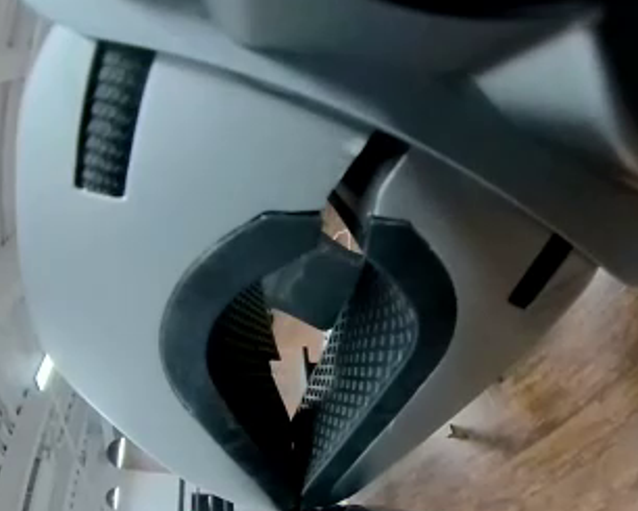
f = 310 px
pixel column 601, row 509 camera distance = 21.9 inches
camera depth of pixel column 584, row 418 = 29.9 inches
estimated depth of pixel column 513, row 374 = 42.6 inches
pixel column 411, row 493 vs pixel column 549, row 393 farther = Pixel column 411, row 493
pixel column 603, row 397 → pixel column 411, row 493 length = 41.1 inches
